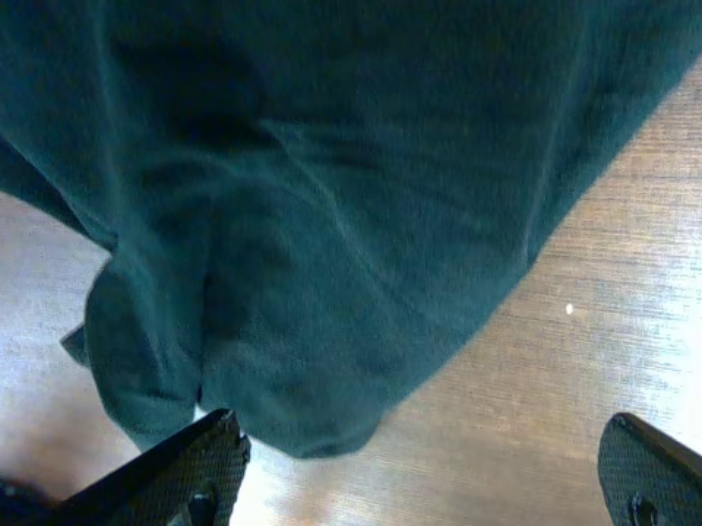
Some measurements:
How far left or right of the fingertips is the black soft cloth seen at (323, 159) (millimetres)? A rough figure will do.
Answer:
left: 31 millimetres
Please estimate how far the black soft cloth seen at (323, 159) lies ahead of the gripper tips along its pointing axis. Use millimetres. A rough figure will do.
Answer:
78 millimetres
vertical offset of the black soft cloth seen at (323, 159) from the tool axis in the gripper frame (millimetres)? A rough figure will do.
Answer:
up: 38 millimetres
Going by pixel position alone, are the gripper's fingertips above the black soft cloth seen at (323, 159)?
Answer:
no
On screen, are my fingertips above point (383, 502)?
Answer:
yes
